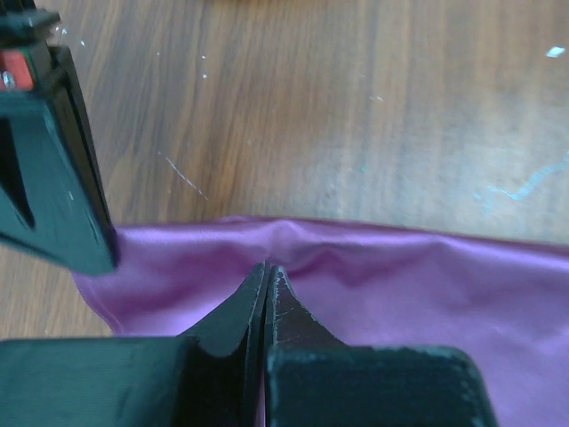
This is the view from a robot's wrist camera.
What's the depth of the spot at column 256, row 141 in this frame, in mm? Format: JSON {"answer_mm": 190}
Tell me the distance between the cloth @ column 400, row 285 and the spot at column 518, row 73. (Unit: mm) Format: JSON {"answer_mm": 112}
Find the depth of the cloth @ column 400, row 285. (Unit: mm) Format: JSON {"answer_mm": 163}
Any idea how far the spot at column 532, row 181 is from the spot at column 189, row 108, in mm? Format: JSON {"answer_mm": 181}
what is distance of the spot at column 356, row 38 to the camera
(Unit: mm) Format: JSON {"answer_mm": 179}
Which of the spot at column 247, row 136 and the spot at column 532, row 181 is at the front, depth-wise? Format: JSON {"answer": "spot at column 532, row 181"}
I'd like the distance from the camera to the spot at column 189, row 108. (Unit: mm) Format: JSON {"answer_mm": 203}
Say whether the spot at column 139, row 153 sits closer to the lens than the spot at column 518, row 73 does. Format: JSON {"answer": false}
